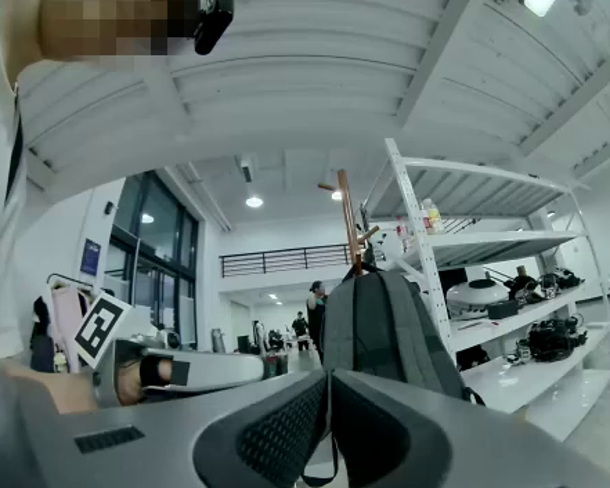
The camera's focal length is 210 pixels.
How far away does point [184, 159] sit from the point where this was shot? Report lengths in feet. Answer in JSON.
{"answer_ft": 5.6}
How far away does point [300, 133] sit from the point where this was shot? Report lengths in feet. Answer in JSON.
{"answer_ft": 5.4}
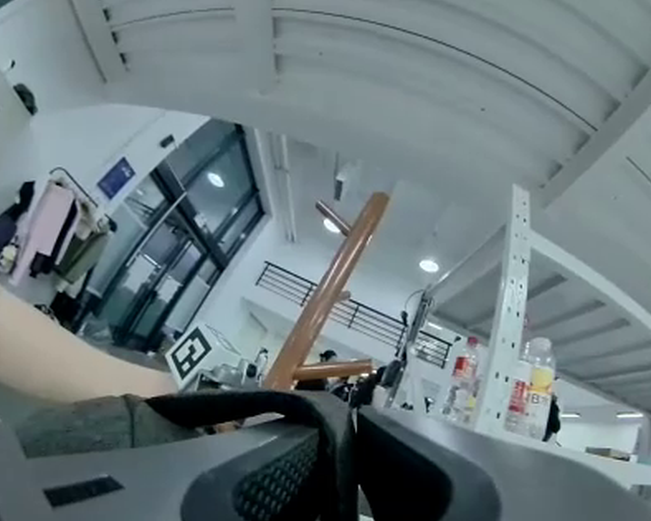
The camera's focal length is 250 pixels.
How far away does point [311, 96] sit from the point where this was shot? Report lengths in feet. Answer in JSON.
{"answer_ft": 4.7}
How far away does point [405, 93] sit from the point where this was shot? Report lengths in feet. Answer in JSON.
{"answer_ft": 4.0}
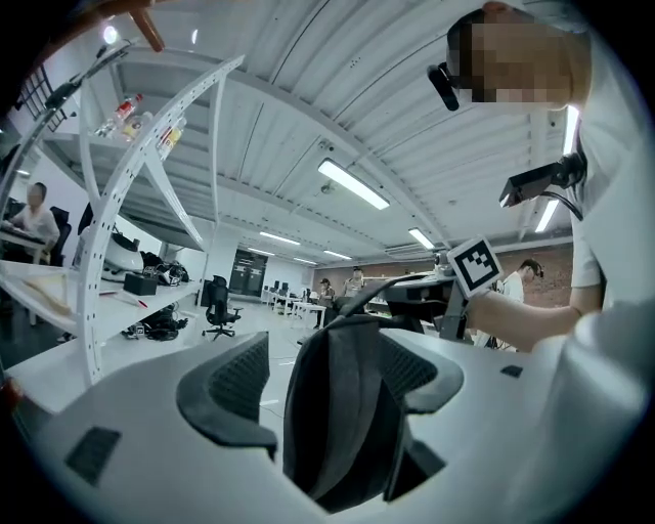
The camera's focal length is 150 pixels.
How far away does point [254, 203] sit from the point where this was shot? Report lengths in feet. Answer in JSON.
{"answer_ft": 10.7}
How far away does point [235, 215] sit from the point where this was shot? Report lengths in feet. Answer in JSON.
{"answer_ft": 13.1}
